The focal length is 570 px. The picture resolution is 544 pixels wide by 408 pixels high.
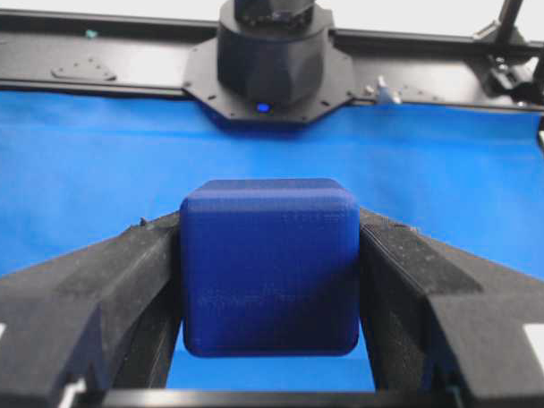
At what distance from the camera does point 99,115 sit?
60.9cm

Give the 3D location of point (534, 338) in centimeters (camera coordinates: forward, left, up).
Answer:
(8.8, -4.0, -2.1)

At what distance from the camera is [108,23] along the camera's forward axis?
0.74 metres

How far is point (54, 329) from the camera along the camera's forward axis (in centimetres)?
8.9

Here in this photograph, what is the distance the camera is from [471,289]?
0.314 ft

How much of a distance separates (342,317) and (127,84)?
557mm

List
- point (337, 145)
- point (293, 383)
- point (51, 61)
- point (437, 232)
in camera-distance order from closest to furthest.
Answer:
point (293, 383), point (437, 232), point (337, 145), point (51, 61)

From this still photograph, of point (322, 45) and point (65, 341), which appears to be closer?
point (65, 341)

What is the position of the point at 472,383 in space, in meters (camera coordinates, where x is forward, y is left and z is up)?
(0.083, -0.029, -0.026)

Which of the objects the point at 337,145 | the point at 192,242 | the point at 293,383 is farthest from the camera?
the point at 337,145

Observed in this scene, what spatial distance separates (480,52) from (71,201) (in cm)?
56.1

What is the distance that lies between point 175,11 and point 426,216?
1.590ft

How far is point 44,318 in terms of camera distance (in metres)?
0.09

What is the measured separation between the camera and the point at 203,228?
0.13 metres

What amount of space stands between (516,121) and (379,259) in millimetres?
564

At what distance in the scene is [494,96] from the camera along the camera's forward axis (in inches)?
27.49

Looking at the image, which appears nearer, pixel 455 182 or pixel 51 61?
pixel 455 182

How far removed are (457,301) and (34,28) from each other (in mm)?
781

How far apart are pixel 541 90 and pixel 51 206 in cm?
58.6

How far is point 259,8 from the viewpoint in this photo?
580 millimetres

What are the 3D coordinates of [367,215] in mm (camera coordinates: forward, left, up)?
(152, -25, -3)

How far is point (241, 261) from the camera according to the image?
13.4cm

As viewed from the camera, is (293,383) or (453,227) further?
(453,227)
